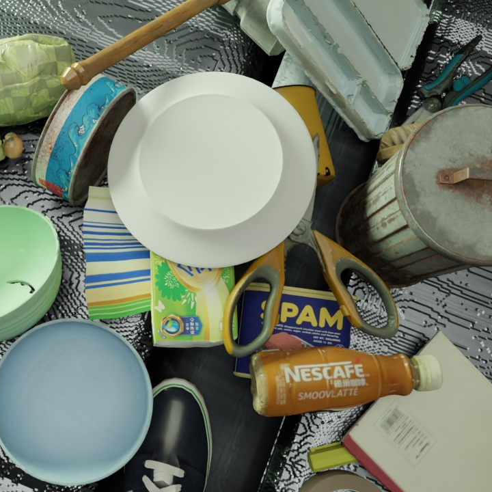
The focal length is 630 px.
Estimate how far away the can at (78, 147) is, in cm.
62.5
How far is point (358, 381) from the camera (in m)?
0.535
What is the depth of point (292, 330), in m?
0.600
